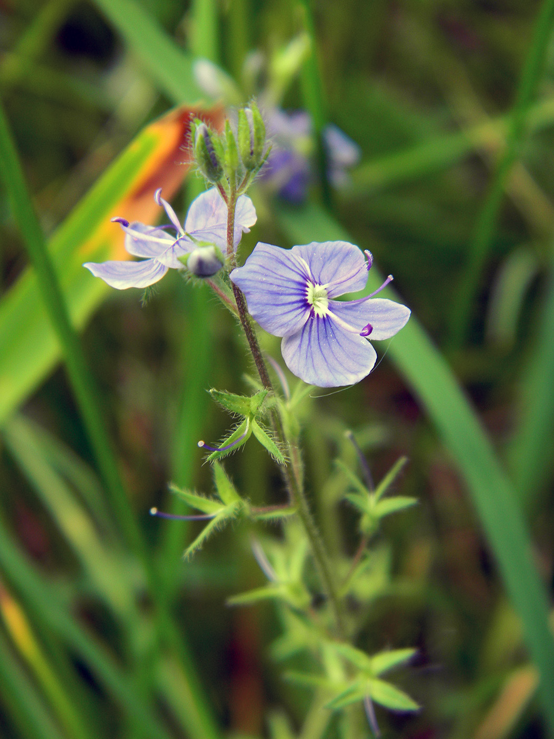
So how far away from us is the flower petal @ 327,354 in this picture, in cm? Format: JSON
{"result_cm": 5.6}
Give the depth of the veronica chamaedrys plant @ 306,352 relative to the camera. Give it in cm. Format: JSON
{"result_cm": 5.6}
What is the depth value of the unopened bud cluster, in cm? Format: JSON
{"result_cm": 5.5}
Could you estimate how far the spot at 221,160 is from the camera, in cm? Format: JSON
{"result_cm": 5.5}
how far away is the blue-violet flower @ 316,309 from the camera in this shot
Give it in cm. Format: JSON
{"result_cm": 5.8}
